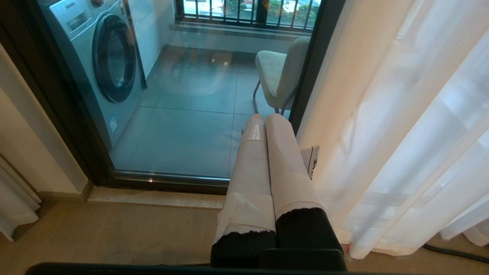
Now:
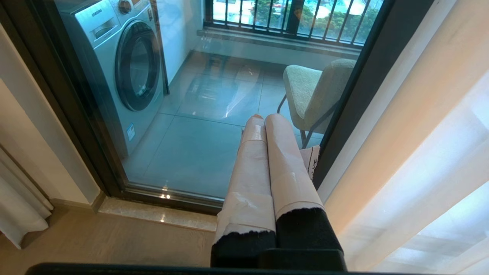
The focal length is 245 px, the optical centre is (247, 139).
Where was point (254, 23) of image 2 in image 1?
[225, 15]
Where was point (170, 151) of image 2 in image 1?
[153, 138]
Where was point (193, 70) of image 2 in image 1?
[169, 64]
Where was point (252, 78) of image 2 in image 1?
[226, 68]
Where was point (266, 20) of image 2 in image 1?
[235, 12]
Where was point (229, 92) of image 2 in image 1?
[205, 80]
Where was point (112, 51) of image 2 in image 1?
[88, 43]
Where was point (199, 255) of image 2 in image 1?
[190, 229]
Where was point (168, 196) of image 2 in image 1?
[155, 179]
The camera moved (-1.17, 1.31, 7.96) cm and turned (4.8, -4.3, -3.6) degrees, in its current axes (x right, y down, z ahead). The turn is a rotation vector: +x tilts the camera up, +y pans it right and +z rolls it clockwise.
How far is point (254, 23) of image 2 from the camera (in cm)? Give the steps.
In image 1: (225, 15)
Lens distortion: small
Without the rotation = (225, 15) rotated by (-4.8, 4.3, 3.6) degrees = (251, 40)
Parallax in y = 40 − 23 = 17 px
Pixels from centre = 40 − 139 = -99 px
Depth = (focal length × move down − pixels from centre × move ahead) ÷ parallax = (245 × 1.31 − (-99) × 7.96) ÷ 17 = (320.95 − (-788.04)) ÷ 17 = 1108.99 ÷ 17 = 65.2 cm
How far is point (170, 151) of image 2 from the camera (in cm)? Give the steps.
In image 1: (153, 138)
Lens distortion: small
Without the rotation = (153, 138) rotated by (-4.8, 4.3, 3.6) degrees = (173, 153)
Parallax in x = 173 − 170 = 3 px, too small to triangulate
Depth ≈ 106.0 cm
